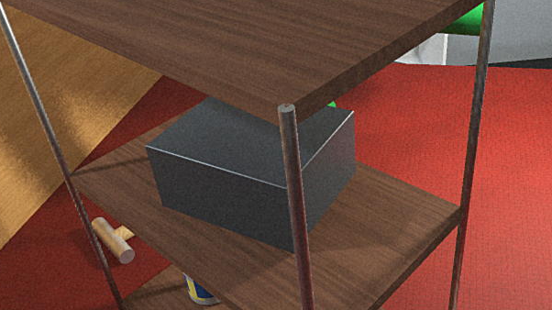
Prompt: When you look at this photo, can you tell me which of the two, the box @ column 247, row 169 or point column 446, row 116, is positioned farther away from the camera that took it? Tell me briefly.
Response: Farther: point column 446, row 116

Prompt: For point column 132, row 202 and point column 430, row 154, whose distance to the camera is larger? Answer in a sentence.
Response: Point column 430, row 154 is the more distant one.

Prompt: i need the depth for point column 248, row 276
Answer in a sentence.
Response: It's about 52.0 cm away.

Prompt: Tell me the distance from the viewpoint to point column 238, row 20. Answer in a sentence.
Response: I'd say 40.7 cm.

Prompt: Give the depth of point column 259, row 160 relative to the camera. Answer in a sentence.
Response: That's 52.6 cm.

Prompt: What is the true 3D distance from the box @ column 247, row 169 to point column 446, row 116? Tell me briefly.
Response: ~75.3 cm

